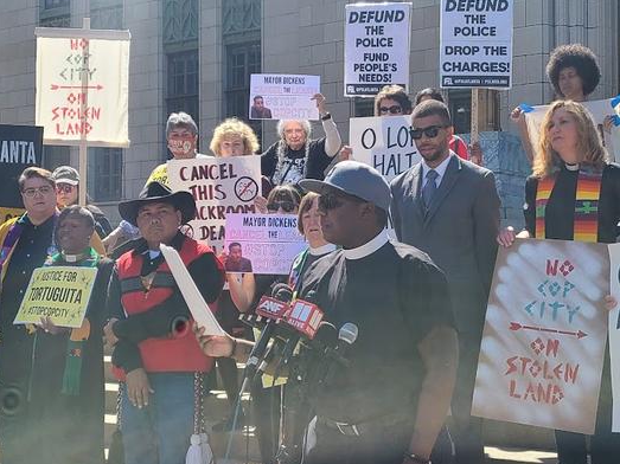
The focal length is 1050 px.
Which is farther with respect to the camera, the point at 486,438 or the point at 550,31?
the point at 550,31

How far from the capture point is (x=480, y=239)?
551 centimetres

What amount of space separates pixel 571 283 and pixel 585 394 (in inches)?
22.0

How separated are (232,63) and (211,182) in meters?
14.3

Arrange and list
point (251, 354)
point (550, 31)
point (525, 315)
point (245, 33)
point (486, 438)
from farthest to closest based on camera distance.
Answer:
point (245, 33) > point (550, 31) > point (486, 438) > point (525, 315) > point (251, 354)

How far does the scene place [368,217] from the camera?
4.01 meters

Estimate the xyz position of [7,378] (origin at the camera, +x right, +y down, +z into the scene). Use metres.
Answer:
(-1.95, 0.94, 6.77)

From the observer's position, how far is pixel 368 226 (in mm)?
4011

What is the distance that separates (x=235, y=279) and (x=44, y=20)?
64.9 ft

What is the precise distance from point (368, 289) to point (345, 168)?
47cm

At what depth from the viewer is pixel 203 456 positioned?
5364mm

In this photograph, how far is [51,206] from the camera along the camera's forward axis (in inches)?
271

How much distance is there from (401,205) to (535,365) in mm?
1118

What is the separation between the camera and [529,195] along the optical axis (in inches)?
222

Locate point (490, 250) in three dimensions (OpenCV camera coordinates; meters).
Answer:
(0.95, 0.10, 5.51)

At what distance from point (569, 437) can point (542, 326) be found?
1.96 ft

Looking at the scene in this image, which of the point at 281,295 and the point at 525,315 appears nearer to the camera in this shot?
the point at 281,295

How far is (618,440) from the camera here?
5.38 metres

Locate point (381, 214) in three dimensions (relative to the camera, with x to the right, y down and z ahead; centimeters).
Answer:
(27, -7, 405)

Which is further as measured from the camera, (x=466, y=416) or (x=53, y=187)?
(x=53, y=187)

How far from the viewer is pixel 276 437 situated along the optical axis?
376 cm

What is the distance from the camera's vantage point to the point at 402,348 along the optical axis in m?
3.90

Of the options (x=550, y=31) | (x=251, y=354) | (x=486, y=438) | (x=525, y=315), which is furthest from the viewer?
(x=550, y=31)
